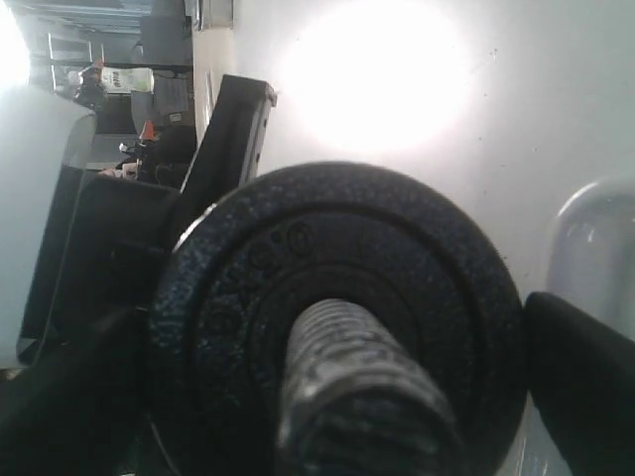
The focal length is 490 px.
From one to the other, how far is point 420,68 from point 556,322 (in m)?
0.184

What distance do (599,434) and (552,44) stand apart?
0.136 m

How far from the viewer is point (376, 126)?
11.60 inches

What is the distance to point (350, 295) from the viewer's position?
97 millimetres

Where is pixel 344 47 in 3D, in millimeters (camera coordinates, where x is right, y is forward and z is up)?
(20, 345, 120)

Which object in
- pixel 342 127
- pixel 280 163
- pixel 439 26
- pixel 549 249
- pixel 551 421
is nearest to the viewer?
pixel 551 421

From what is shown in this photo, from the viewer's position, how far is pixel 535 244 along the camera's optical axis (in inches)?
6.90

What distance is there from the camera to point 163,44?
2.561m

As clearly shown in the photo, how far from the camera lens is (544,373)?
95 mm

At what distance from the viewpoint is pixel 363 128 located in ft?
1.028

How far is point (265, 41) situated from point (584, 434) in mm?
566

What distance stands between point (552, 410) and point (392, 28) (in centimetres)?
23.5

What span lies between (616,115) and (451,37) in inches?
3.80

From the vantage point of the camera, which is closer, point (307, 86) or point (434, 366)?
point (434, 366)

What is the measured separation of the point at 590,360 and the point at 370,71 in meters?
0.251

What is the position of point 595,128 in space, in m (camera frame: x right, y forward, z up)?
(0.087, 0.154, 0.028)

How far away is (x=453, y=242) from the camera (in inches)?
3.84

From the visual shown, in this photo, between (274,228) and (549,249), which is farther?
(549,249)

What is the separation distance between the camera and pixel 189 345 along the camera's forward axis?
9.5 centimetres

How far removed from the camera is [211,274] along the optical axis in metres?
0.095

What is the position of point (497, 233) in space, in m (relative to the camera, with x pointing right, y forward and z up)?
(0.071, 0.194, -0.006)

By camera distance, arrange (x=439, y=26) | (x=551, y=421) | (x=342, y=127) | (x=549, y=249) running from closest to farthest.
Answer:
1. (x=551, y=421)
2. (x=549, y=249)
3. (x=439, y=26)
4. (x=342, y=127)
